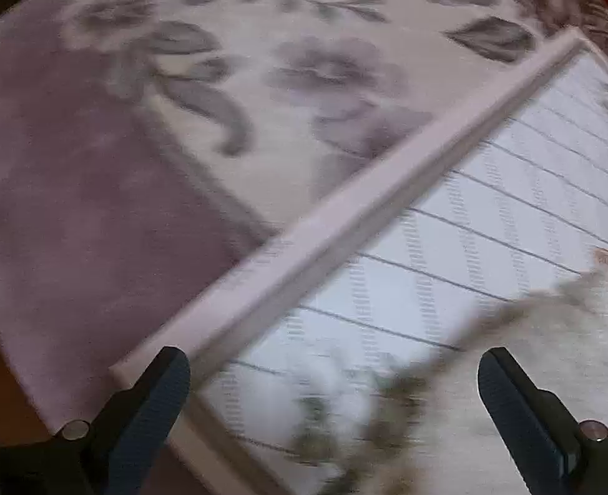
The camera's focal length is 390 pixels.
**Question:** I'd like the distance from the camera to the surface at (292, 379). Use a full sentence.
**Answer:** The z-distance from the camera to the surface at (292, 379) is 0.269 metres.

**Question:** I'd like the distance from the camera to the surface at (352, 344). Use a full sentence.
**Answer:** The z-distance from the camera to the surface at (352, 344) is 0.282 metres.

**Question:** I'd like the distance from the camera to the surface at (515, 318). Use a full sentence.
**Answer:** The z-distance from the camera to the surface at (515, 318) is 0.294 metres.

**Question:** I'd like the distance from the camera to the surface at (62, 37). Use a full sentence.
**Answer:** The z-distance from the camera to the surface at (62, 37) is 0.347 metres.

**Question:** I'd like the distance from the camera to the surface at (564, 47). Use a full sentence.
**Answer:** The z-distance from the camera to the surface at (564, 47) is 0.462 metres.

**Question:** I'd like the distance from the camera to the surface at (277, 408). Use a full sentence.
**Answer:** The z-distance from the camera to the surface at (277, 408) is 0.261 metres.

